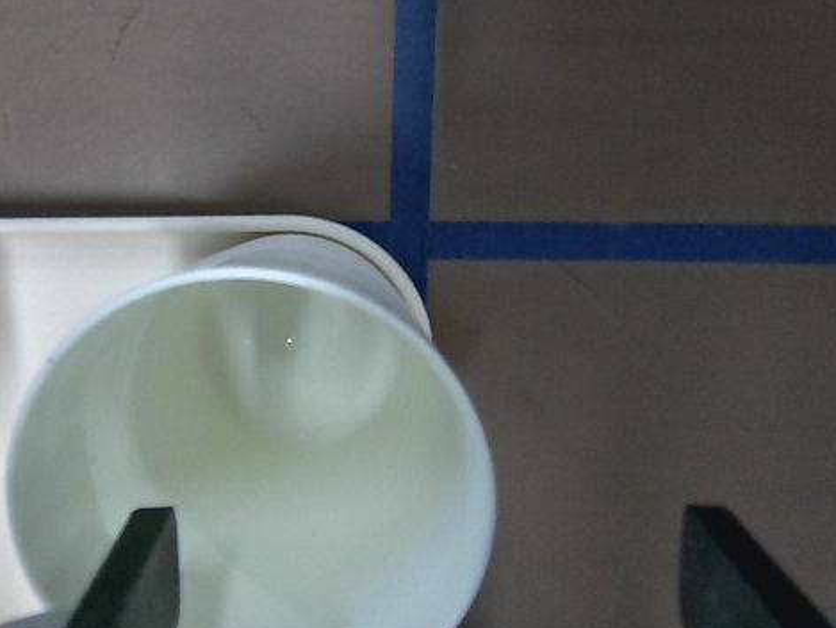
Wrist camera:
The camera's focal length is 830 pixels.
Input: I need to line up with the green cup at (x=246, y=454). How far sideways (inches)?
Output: My estimate is 1.8 inches left.
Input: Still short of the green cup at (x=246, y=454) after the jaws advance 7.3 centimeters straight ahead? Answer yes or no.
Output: no
